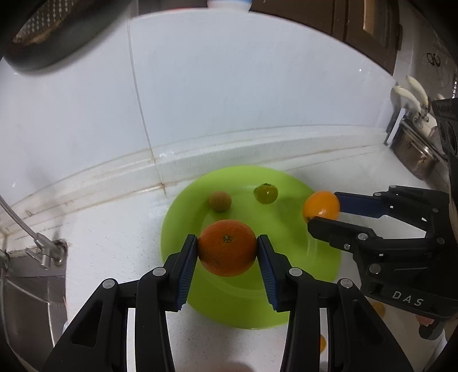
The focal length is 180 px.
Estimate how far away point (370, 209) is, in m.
0.110
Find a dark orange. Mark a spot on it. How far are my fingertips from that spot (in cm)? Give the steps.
Where the fingertips would meet: at (226, 240), depth ~ 13.1 cm
Dark orange: at (227, 247), depth ~ 9.6 cm
Forward = object depth - fingertip depth = 9.6 - 13.1 = -3.5 cm
Right of the fingertips ~ 0.0 cm
Down from the fingertips ~ -0.5 cm
Distance = sqrt(forward**2 + right**2 + down**2) = sqrt((-3.5)**2 + 0.0**2 + (-0.5)**2) = 3.5 cm
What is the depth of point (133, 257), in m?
0.186
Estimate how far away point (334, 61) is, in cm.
19.5
